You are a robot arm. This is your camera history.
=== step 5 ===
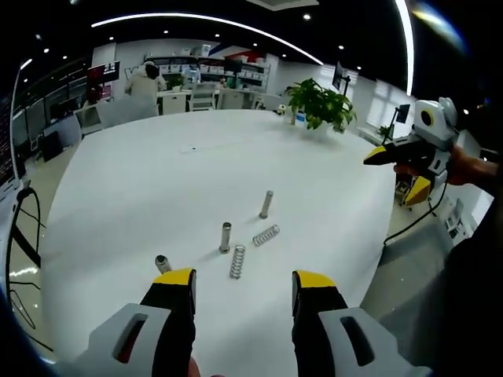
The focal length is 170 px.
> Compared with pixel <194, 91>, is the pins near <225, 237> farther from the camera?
no
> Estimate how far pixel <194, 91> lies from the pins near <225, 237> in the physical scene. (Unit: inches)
118.9
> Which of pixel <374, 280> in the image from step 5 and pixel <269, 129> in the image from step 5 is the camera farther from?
pixel <269, 129> in the image from step 5
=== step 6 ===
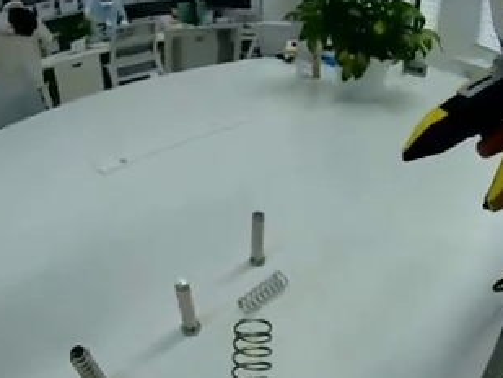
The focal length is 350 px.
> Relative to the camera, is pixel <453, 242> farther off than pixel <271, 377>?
yes
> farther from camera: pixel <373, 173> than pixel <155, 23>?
no
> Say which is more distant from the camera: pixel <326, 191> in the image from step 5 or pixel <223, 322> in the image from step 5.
pixel <326, 191> in the image from step 5
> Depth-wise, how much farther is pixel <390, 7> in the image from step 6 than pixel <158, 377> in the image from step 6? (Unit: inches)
19.2
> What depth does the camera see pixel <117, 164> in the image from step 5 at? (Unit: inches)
15.0
